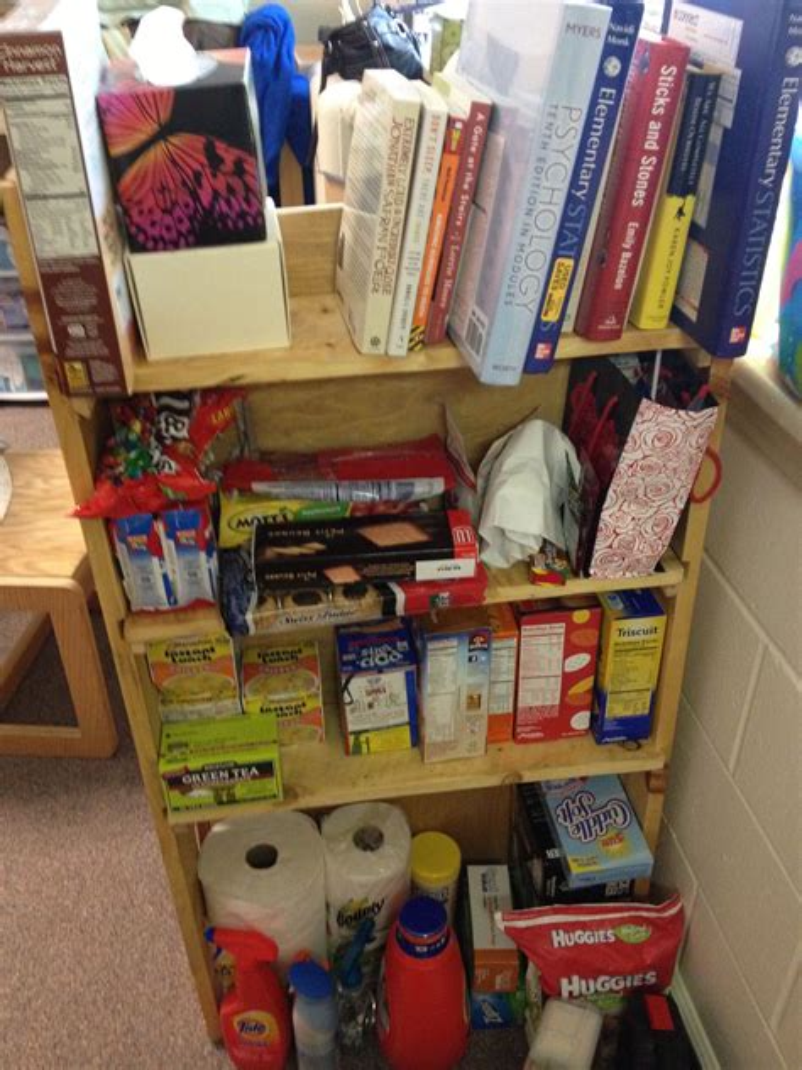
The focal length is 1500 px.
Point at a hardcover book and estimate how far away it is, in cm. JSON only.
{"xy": [633, 183], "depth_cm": 127.5}
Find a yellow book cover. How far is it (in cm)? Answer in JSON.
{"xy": [674, 207], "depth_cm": 129.8}
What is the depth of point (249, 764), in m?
1.58
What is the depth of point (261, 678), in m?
1.66
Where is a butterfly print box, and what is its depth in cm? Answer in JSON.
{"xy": [185, 156], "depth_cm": 126.0}
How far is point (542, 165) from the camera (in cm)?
121.7
